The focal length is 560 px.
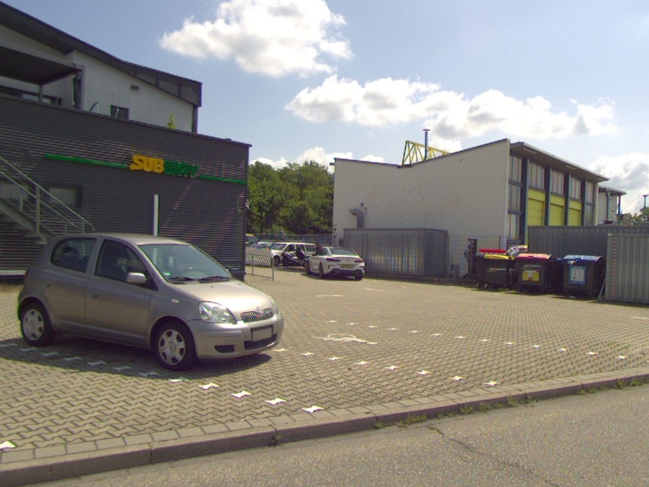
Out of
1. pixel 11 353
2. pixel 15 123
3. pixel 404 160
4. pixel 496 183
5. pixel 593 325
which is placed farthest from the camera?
pixel 404 160

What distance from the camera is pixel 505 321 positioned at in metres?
11.4

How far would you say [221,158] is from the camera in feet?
66.0

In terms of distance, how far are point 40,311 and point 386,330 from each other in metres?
5.16

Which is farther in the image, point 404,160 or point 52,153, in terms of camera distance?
point 404,160

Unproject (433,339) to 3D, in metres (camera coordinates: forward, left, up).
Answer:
(8.87, -1.75, -1.48)

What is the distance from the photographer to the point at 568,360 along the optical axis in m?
7.62

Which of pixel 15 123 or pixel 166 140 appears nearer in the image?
pixel 15 123

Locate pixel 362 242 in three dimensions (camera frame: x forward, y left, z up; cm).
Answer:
(2899, -199, 8)

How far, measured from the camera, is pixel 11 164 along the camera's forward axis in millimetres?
14126

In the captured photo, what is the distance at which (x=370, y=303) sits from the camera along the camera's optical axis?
44.4 ft

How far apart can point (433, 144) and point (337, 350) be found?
85.7 feet

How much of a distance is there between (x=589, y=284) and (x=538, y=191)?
12.2 m

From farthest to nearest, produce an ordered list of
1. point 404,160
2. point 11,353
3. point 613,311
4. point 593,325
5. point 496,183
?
1. point 404,160
2. point 496,183
3. point 613,311
4. point 593,325
5. point 11,353

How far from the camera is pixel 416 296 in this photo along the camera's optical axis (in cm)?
1595

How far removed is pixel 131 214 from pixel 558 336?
13.2 metres

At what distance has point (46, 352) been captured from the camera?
710 cm

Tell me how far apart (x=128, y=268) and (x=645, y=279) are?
16.4 metres

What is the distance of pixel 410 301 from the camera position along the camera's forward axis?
14743mm

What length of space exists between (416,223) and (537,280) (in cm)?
979

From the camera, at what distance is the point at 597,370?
7.02 m

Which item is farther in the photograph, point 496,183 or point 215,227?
point 496,183

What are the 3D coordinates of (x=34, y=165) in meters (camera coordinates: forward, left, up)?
(15.75, 7.73, 1.99)
